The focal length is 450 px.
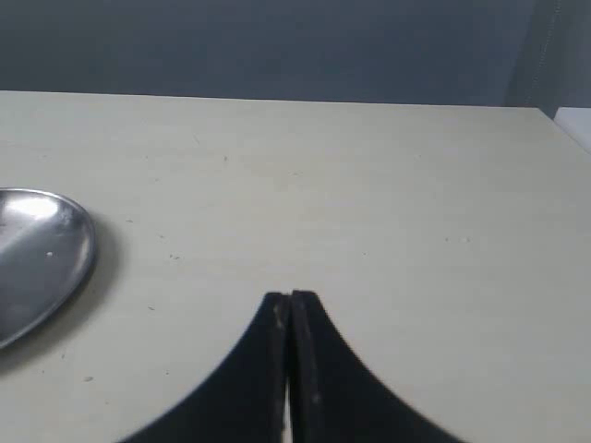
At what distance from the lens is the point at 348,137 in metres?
0.587

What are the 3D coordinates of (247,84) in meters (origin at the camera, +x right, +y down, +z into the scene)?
(-0.089, -0.227, 0.876)

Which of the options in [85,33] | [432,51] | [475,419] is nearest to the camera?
[475,419]

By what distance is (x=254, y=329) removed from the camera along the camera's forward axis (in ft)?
0.308

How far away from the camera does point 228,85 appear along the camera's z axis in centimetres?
87.4

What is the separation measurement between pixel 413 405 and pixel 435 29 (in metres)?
0.744

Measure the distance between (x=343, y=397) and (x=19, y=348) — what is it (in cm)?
31.7

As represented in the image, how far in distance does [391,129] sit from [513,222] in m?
0.217

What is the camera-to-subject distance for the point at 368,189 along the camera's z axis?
48.8cm

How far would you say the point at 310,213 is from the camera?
0.449 metres

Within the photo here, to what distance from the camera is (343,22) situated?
0.825 m

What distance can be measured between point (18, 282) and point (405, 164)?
1.321 ft

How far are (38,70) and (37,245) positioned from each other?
0.579 m

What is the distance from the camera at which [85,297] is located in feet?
1.152

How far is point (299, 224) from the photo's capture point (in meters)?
0.433

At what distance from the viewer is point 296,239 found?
415mm

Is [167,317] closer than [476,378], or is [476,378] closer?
[476,378]

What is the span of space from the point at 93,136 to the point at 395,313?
42.6cm

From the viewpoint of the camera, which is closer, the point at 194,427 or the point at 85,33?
the point at 194,427

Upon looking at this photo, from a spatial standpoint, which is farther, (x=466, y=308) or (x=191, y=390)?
(x=466, y=308)

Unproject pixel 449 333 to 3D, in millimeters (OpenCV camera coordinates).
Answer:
(113, 95, 334)

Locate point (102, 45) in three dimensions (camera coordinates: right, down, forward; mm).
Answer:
(-340, -280, 817)

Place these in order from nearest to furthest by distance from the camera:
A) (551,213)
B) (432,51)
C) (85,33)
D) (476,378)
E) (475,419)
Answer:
1. (475,419)
2. (476,378)
3. (551,213)
4. (85,33)
5. (432,51)
